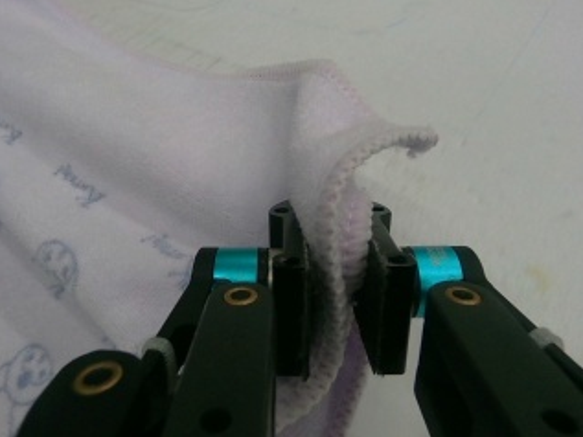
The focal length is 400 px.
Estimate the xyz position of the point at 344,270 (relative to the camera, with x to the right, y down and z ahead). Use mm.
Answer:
(12, 12, 90)

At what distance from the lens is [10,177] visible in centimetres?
18.2

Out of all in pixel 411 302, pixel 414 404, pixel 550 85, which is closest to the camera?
pixel 411 302

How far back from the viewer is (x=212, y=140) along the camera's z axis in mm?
178

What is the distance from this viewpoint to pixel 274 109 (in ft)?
0.593

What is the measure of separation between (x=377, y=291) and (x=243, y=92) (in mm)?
140

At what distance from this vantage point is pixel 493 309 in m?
0.064

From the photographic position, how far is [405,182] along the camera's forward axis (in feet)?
0.576

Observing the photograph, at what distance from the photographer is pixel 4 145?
0.635 ft

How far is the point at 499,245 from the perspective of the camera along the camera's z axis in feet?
0.501

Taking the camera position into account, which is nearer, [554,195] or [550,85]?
[554,195]

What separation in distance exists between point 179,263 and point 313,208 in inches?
2.80

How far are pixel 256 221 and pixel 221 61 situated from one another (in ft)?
0.469

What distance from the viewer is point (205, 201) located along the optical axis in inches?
6.32

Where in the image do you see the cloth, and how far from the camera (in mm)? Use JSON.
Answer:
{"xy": [80, 144], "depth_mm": 187}

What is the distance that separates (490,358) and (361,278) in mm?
38

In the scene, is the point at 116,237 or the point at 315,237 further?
the point at 116,237

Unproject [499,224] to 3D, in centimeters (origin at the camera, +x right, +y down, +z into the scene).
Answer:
(8.2, 0.3, 15.8)
